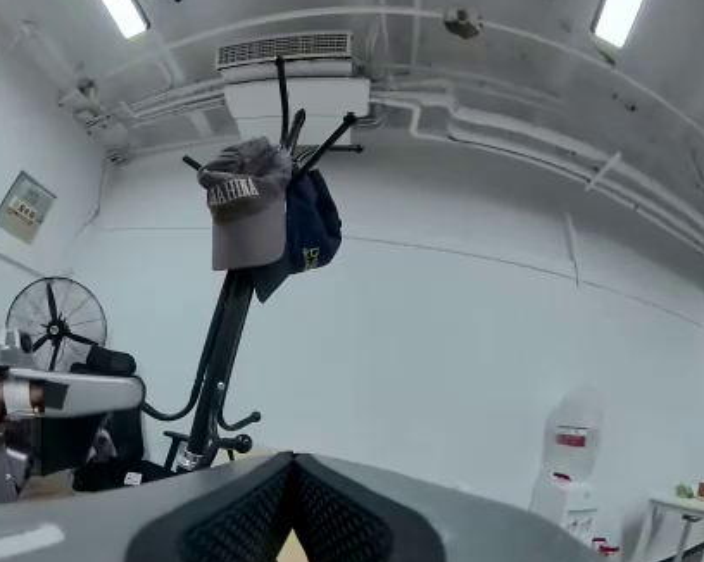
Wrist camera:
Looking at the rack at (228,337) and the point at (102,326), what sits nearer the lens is the rack at (228,337).
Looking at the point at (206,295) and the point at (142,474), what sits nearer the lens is the point at (142,474).
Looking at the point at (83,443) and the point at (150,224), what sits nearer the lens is the point at (83,443).
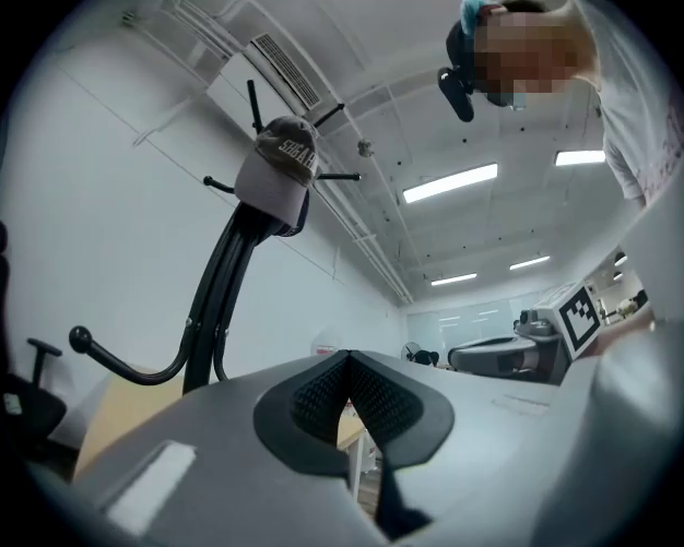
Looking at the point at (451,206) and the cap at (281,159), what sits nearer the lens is the cap at (281,159).
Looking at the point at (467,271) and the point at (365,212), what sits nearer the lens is the point at (365,212).
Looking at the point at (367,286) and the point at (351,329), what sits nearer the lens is the point at (351,329).
